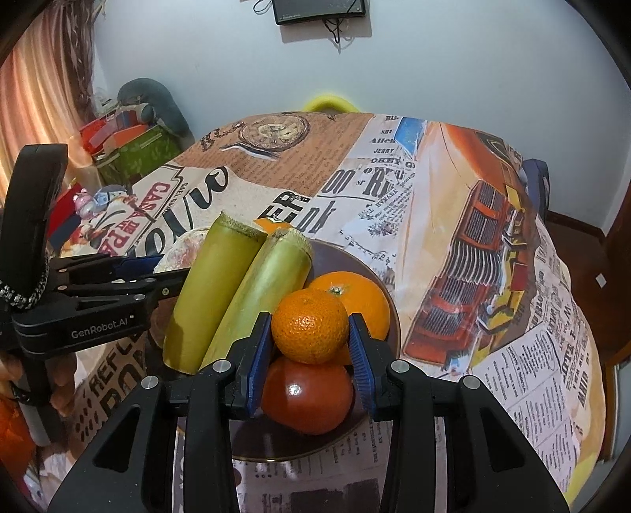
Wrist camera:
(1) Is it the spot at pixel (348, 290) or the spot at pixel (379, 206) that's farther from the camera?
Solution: spot at pixel (379, 206)
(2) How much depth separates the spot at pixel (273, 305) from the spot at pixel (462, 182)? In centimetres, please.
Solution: 11.7
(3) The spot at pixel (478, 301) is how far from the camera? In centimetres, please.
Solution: 16.1
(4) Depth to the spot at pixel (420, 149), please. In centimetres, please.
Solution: 30.6
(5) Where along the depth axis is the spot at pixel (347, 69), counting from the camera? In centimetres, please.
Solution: 84.0
